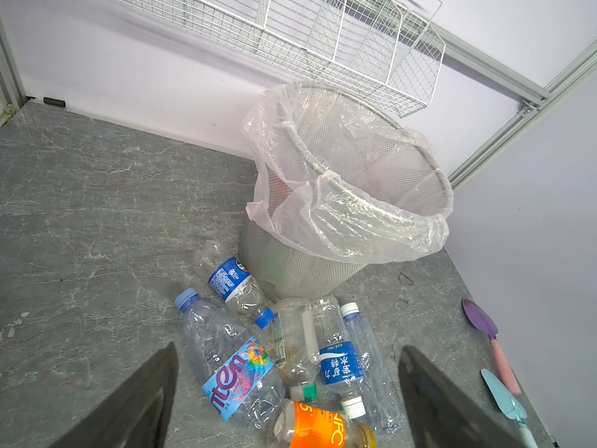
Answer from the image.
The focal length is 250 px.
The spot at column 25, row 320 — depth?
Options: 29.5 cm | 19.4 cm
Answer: 29.5 cm
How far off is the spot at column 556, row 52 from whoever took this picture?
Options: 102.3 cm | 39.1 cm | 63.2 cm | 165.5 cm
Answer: 63.2 cm
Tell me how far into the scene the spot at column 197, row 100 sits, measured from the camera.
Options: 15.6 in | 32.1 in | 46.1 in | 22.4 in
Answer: 22.4 in
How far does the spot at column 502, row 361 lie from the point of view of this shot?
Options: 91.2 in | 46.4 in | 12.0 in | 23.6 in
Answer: 23.6 in
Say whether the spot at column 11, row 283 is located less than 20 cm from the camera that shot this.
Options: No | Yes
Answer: No
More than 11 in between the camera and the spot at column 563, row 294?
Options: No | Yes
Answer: Yes
